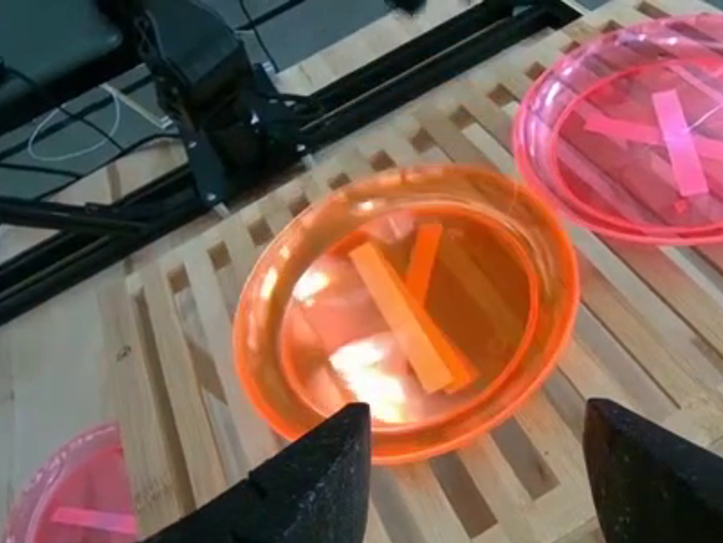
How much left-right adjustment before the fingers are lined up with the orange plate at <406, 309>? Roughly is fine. Looks like 2 cm to the left.
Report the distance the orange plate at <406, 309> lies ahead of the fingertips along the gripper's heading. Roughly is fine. 16 cm or so.
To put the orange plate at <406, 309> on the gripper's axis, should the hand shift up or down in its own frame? Go down.
